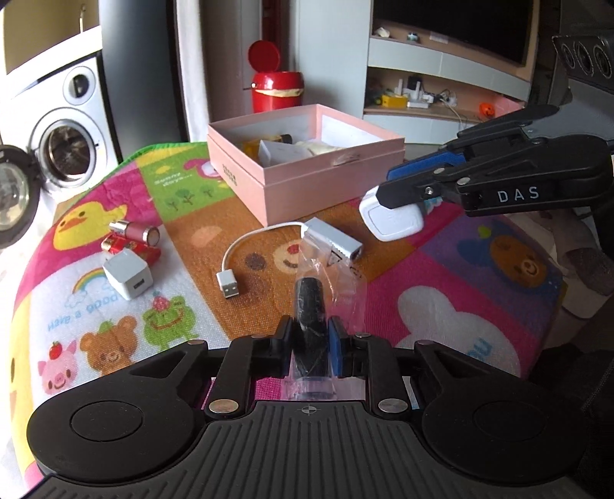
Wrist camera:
> pixel (x=487, y=48) or pixel (x=280, y=124) nearer to camera
Use a full sentence.
Between pixel (x=487, y=48) and pixel (x=280, y=124), the one more in the foreground is pixel (x=280, y=124).
> Point to a pink box.
(x=307, y=180)
> Find a white cube charger and give the pixel.
(x=129, y=273)
> Give the pixel coordinates of a black cylinder.
(x=309, y=307)
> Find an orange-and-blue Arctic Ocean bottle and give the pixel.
This photo doesn't show any orange-and-blue Arctic Ocean bottle.
> Find the mat and give the pixel.
(x=211, y=256)
